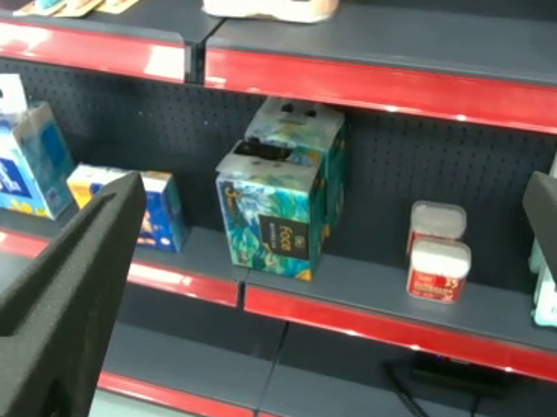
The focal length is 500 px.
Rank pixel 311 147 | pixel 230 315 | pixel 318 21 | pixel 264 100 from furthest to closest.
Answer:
pixel 230 315, pixel 264 100, pixel 311 147, pixel 318 21

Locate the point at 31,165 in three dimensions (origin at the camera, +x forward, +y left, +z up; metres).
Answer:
(0.798, 0.389, 0.068)

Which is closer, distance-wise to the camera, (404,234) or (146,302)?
(404,234)

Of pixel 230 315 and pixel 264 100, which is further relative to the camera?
pixel 230 315

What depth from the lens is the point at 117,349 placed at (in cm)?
105.2

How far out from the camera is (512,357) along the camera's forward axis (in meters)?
0.67

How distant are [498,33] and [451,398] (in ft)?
2.39

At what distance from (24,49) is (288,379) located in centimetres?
73.8

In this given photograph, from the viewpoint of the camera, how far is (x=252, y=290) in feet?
2.47

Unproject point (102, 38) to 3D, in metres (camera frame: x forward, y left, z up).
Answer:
(0.539, 0.188, 0.183)

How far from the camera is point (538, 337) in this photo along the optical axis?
0.67m

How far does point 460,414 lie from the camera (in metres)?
0.94

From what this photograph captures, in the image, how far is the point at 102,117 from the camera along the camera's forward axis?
0.99 metres

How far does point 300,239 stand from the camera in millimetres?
700

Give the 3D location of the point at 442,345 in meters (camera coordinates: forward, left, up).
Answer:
(0.693, -0.234, -0.195)

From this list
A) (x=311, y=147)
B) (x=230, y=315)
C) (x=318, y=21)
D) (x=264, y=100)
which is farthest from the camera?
(x=230, y=315)

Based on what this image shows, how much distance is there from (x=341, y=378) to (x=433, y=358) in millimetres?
198

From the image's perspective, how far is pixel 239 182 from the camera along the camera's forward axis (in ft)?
2.17

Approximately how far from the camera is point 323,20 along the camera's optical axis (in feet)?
1.76

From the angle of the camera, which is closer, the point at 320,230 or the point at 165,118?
the point at 320,230

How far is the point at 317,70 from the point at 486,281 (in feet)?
1.52

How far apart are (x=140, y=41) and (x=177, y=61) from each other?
47mm

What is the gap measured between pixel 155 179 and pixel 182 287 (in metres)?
0.18
